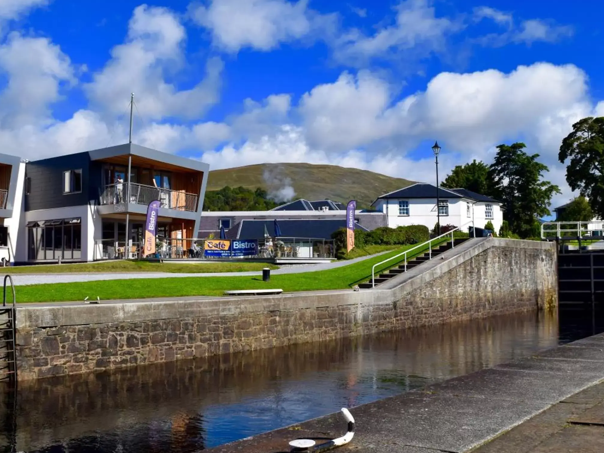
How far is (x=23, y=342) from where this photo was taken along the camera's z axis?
45.4 ft

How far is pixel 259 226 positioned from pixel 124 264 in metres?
26.8

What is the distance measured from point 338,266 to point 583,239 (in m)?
18.0

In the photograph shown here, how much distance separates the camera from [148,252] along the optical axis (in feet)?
116

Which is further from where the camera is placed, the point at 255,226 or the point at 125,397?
the point at 255,226

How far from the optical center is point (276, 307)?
20.1 m

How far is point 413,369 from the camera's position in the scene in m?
16.7

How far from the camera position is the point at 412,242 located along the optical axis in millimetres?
46276

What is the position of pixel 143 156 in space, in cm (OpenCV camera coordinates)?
(-865, -384, 3687)

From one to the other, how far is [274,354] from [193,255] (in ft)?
65.7

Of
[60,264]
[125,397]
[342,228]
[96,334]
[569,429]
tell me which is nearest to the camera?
[569,429]

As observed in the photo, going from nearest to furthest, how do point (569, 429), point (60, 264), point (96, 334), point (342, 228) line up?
point (569, 429)
point (96, 334)
point (60, 264)
point (342, 228)

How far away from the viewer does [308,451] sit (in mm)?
5462

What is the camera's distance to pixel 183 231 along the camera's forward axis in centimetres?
4161

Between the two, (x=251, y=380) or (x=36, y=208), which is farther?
(x=36, y=208)

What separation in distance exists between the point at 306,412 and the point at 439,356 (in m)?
8.77

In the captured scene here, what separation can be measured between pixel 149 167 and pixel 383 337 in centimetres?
2128

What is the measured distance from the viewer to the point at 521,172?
72931 mm

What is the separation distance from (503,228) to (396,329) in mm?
34010

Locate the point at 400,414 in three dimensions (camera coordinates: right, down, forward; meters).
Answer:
(1.02, 1.96, 7.07)

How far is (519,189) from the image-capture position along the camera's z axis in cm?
7324

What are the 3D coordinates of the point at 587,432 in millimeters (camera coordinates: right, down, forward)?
(2525, 1825, 6031)

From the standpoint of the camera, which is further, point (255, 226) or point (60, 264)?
point (255, 226)
